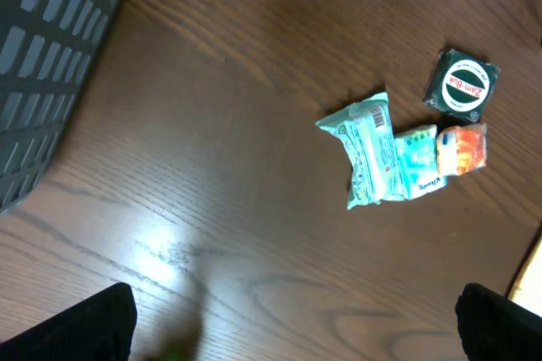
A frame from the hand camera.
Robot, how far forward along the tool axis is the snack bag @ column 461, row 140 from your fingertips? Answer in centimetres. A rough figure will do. 27 cm
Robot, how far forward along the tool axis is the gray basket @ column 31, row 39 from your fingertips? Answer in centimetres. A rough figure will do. 15 cm
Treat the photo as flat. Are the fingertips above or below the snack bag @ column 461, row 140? below
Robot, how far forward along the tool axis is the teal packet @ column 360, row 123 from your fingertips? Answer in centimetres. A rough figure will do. 27 cm
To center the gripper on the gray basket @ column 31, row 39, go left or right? left
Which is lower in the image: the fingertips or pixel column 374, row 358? pixel column 374, row 358
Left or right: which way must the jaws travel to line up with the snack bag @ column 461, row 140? right
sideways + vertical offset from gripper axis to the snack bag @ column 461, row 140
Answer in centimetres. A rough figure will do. right 18 cm and down 4 cm
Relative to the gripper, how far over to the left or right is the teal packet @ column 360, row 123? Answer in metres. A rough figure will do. right 0.07 m
